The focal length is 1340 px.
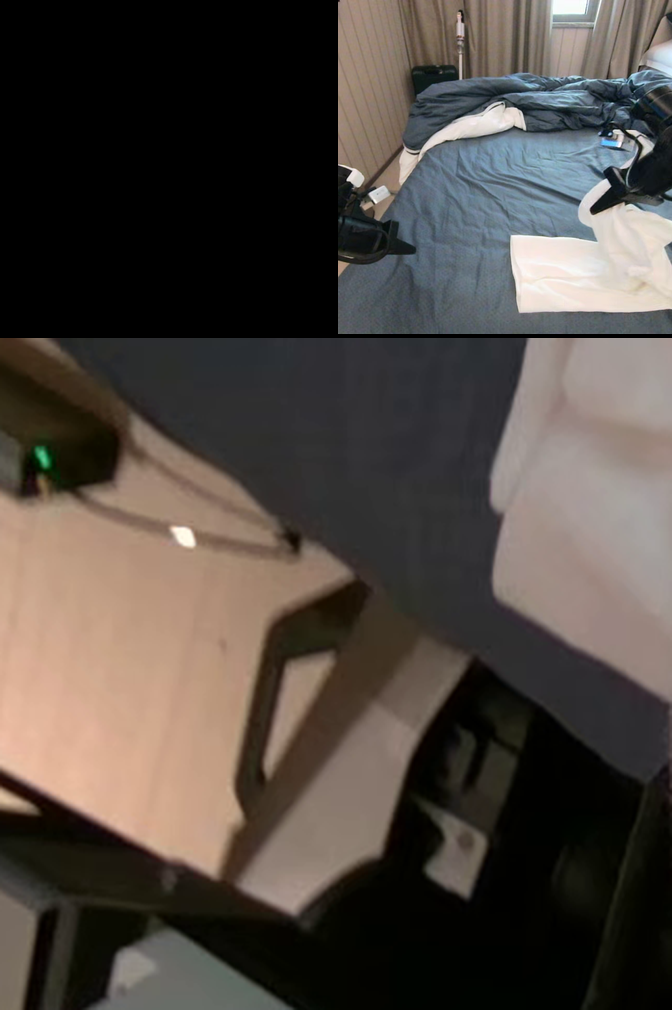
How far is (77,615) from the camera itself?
138.8 cm

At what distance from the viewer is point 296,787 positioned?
34.62 inches

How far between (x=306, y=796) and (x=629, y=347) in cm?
62.6

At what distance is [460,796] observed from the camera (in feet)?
2.648

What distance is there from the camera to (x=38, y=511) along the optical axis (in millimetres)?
1379

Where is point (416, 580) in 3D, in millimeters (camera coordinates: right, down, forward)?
(22, -23, 348)

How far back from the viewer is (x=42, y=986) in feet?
1.640

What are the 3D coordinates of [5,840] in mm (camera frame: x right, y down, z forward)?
(-114, 61, 513)

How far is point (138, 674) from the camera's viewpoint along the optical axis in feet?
4.438

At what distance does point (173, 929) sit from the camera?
0.492m

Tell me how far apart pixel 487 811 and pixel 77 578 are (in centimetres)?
67.3

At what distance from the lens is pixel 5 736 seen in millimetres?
1533

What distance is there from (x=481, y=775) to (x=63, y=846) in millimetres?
330

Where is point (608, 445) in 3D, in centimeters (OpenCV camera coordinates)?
(5.6, -4.7, 27.8)

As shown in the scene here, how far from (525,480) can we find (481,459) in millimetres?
19

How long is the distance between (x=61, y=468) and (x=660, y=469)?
3.347 ft

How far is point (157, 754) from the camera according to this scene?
1368 millimetres
